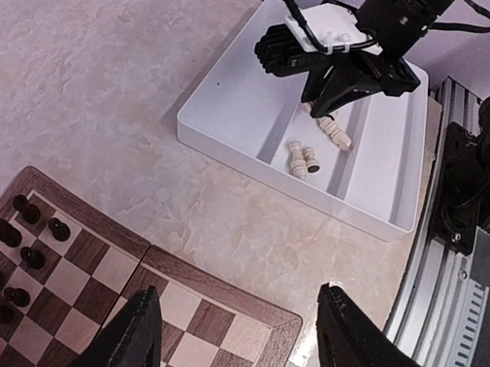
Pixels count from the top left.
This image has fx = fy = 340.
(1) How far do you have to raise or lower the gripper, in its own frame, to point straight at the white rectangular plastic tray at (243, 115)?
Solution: The TCP, moving up or down in the gripper frame to center on the white rectangular plastic tray at (243, 115), needs to go 6.4 centimeters down.
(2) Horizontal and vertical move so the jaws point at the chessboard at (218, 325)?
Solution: Shift 1.3 centimeters to the left and 15.4 centimeters down.
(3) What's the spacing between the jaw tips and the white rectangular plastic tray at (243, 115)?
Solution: Close to 30.3 centimeters.
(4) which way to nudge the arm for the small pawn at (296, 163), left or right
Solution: Right, judging by the image.
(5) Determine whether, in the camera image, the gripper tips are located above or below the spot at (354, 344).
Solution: In the camera image, the gripper tips are above the spot at (354, 344).
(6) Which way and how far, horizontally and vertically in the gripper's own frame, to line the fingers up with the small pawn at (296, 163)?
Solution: To center the small pawn at (296, 163) on the tool axis, the gripper moves 6.5 centimeters to the right and 9.4 centimeters down.
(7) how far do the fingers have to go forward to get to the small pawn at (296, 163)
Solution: The small pawn at (296, 163) is 23.9 centimeters ahead.
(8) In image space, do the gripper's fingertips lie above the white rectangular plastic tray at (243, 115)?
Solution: No.
